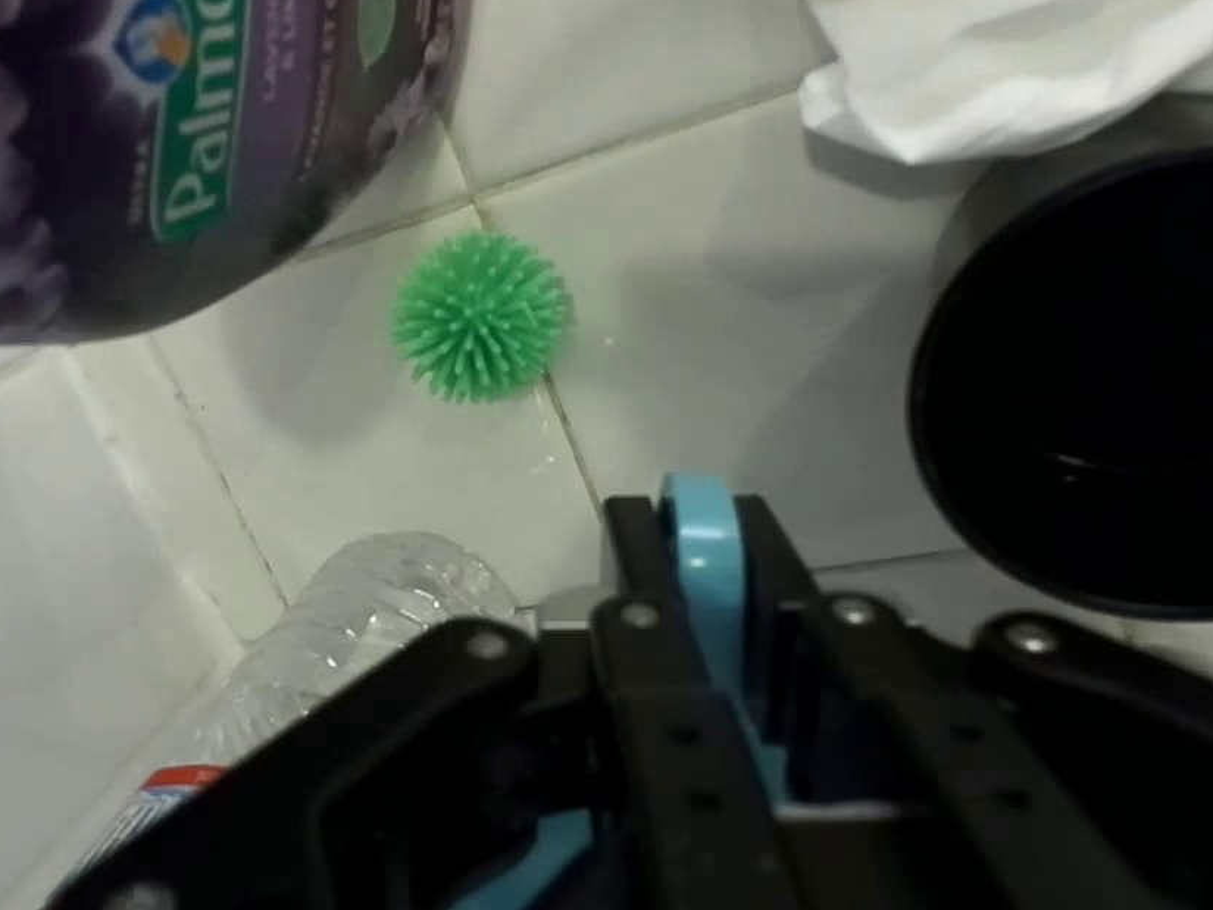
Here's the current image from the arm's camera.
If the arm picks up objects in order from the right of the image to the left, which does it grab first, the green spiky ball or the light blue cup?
The light blue cup.
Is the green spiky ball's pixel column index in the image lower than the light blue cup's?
Yes.
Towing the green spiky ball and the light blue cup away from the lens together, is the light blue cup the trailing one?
Yes.
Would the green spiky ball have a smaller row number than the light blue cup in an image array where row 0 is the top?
Yes.
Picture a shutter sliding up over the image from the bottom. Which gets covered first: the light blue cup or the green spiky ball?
The light blue cup.
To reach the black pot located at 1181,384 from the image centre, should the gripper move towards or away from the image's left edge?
Away from.
